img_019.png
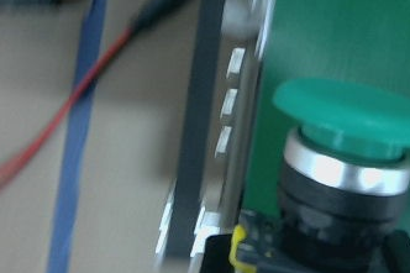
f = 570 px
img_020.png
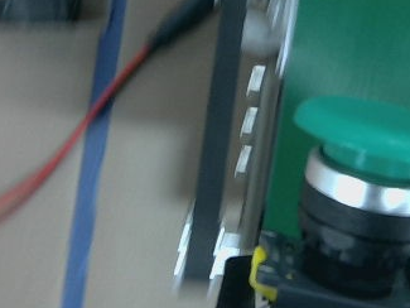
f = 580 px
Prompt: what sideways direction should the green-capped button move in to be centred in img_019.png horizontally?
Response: left

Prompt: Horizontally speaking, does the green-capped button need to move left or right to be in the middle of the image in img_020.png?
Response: left

